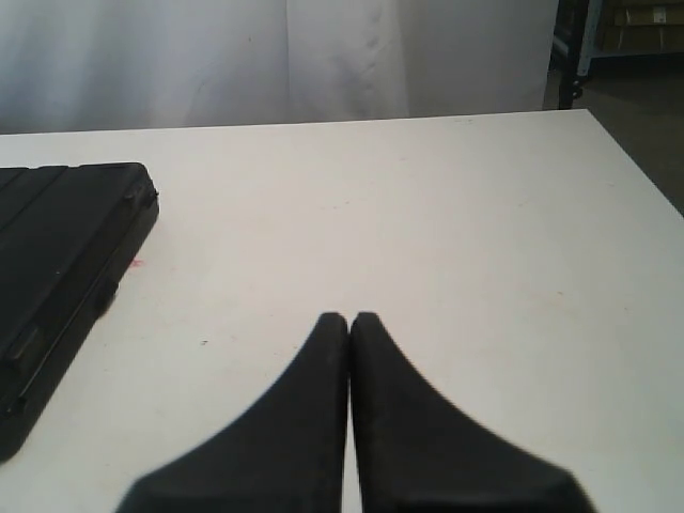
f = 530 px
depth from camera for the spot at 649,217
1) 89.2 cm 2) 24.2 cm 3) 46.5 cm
3) 46.5 cm
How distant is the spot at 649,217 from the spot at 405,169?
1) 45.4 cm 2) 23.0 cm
2) 23.0 cm
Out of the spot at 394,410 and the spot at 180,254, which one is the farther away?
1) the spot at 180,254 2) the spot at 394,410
1) the spot at 180,254
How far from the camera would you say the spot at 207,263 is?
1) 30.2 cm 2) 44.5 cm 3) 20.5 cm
2) 44.5 cm
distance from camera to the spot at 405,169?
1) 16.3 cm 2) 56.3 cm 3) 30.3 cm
2) 56.3 cm
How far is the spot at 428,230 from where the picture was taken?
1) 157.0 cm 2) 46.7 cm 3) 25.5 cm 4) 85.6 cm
2) 46.7 cm
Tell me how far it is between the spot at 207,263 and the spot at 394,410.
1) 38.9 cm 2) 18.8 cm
1) 38.9 cm
